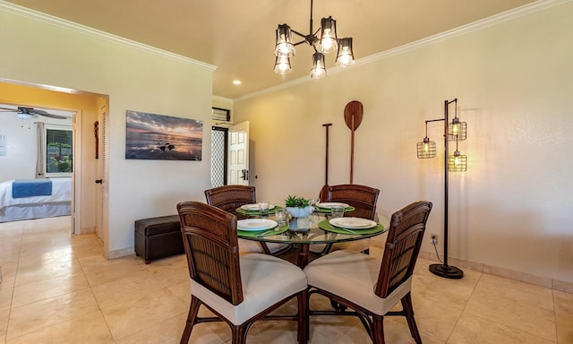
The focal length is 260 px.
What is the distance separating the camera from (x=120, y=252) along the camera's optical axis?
3146 millimetres

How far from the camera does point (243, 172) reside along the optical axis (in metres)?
5.06

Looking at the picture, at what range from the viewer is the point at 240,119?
5.61 meters

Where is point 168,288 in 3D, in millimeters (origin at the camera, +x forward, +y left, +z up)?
(2391, 1094, -1078)

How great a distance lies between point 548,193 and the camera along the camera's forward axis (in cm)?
239

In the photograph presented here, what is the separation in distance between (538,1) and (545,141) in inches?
50.3

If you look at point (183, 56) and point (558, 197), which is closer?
point (558, 197)

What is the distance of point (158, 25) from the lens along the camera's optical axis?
2.75 metres

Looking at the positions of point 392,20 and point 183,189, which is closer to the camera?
point 392,20

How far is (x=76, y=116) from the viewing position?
415 centimetres

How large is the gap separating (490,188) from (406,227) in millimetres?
2047

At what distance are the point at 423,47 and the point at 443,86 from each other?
0.55 meters

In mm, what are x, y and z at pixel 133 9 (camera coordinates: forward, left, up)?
(2459, 1460, 1554)

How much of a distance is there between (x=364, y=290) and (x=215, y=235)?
85 centimetres

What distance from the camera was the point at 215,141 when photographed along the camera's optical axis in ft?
19.6

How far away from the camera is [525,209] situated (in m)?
2.50

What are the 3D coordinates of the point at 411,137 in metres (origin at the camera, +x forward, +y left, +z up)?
(3.21, -1.56, 0.43)

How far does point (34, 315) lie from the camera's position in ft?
6.30

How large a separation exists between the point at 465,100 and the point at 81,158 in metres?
5.43

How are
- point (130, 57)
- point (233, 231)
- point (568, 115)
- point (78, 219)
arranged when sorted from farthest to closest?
point (78, 219) > point (130, 57) > point (568, 115) > point (233, 231)

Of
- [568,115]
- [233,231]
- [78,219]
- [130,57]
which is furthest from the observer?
[78,219]

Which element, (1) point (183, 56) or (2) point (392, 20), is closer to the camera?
(2) point (392, 20)

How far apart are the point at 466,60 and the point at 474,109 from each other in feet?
1.80
